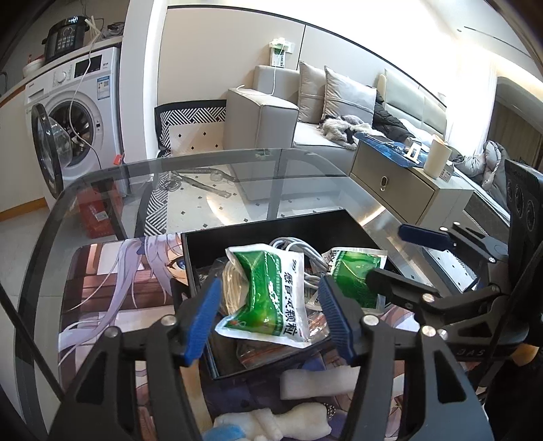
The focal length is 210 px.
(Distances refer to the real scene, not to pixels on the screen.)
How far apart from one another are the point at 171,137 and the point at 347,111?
1258mm

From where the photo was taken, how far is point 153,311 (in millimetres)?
175

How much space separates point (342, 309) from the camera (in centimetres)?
8.2

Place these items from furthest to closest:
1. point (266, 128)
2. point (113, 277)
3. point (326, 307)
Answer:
point (266, 128)
point (113, 277)
point (326, 307)

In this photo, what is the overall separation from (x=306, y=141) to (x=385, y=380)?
1070 millimetres

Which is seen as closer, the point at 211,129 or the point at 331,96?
the point at 331,96

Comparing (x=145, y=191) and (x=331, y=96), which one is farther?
(x=331, y=96)

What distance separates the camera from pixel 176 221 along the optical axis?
0.286 m

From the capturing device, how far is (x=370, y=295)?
138mm

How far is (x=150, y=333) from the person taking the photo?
6.2cm

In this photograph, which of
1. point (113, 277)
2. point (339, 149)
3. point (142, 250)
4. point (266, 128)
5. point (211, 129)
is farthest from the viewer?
point (211, 129)

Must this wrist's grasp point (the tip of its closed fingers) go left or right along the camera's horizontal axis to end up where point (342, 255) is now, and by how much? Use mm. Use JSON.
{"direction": "right", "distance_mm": 66}

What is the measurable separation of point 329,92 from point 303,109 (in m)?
0.229

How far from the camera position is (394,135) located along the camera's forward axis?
1.308m

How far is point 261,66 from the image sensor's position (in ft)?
3.726

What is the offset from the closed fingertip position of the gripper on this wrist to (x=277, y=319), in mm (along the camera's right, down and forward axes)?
(5, 30, 3)

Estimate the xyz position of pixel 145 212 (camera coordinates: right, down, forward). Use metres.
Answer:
(-0.198, -0.020, 0.287)

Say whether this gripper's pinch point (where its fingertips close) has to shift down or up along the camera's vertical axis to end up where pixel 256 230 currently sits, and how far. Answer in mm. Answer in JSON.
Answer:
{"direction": "up", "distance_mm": 30}

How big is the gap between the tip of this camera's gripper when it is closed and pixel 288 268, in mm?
39

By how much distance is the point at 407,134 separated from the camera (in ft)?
4.068

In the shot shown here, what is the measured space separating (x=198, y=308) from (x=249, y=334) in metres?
0.060

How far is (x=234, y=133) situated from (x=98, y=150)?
803mm

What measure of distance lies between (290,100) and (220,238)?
4.961 feet

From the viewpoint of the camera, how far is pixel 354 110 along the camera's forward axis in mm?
1171

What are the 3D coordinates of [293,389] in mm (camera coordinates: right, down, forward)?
(17, 117, 114)

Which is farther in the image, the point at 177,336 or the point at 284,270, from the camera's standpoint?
the point at 284,270

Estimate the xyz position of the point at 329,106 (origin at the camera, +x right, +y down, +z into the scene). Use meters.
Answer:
(0.386, -0.786, 1.169)
